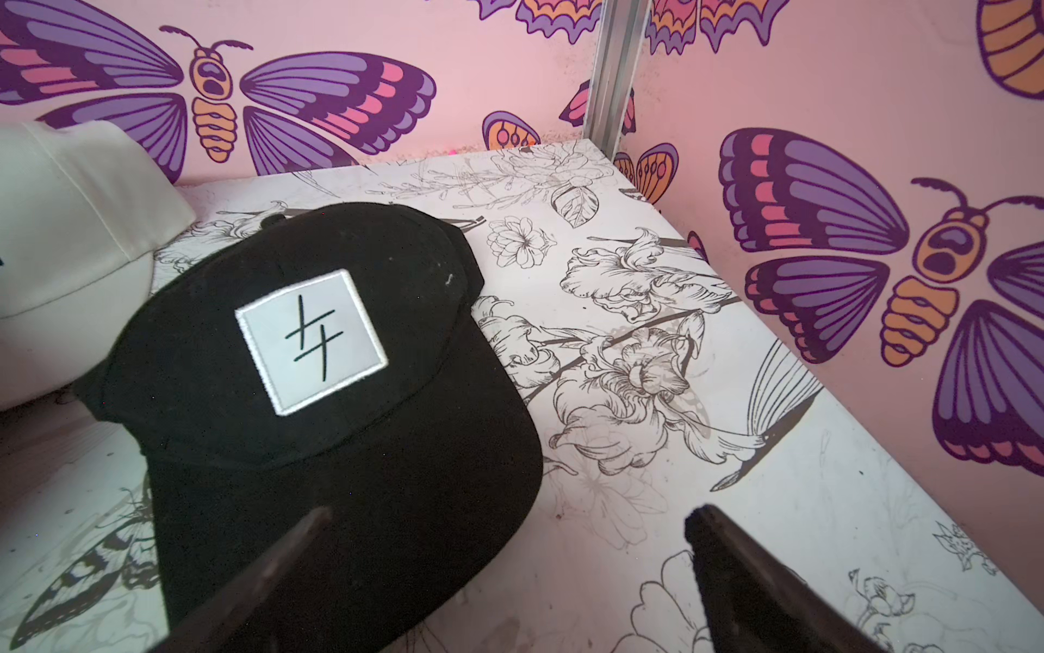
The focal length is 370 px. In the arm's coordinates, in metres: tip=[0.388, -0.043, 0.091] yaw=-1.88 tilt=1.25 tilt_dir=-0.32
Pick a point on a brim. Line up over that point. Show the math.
Brim: pixel (429, 484)
Going straight down, the gripper lands at: (511, 597)
Offset right in the picture ~ -0.034 m
Offset up in the picture ~ 0.032 m
Picture right, in the arm's axes = (cos(yaw), sin(yaw)) = (cos(-1.88), sin(-1.88)) = (-0.304, -0.953)
Picture up, in the arm's axes = (-sin(yaw), cos(yaw)) = (0.953, -0.304)
Move = offset right * picture right + offset up * picture up = -0.034 * (-0.304, -0.953) + 0.032 * (0.953, -0.304) = (0.041, 0.023) m
Target = tip + move = (0.388, -0.043) + (0.041, 0.023) = (0.429, -0.020) m
Distance to move = sqrt(0.041**2 + 0.023**2) = 0.047 m
Lined up already (within 0.02 m)? 0.047 >= 0.02, so no
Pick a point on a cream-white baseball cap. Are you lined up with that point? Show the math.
Cream-white baseball cap: pixel (92, 207)
Going straight down, the gripper lands at: (511, 597)
Offset right in the picture ~ -0.294 m
Offset up in the picture ~ 0.199 m
Picture right, in the arm's axes = (cos(yaw), sin(yaw)) = (cos(-1.88), sin(-1.88)) = (-0.304, -0.953)
Picture up, in the arm's axes = (-sin(yaw), cos(yaw)) = (0.953, -0.304)
Move = offset right * picture right + offset up * picture up = -0.294 * (-0.304, -0.953) + 0.199 * (0.953, -0.304) = (0.279, 0.220) m
Target = tip + move = (0.388, -0.043) + (0.279, 0.220) = (0.667, 0.177) m
Distance to move = sqrt(0.279**2 + 0.220**2) = 0.355 m
Lined up (within 0.02 m)? 0.355 >= 0.02, so no
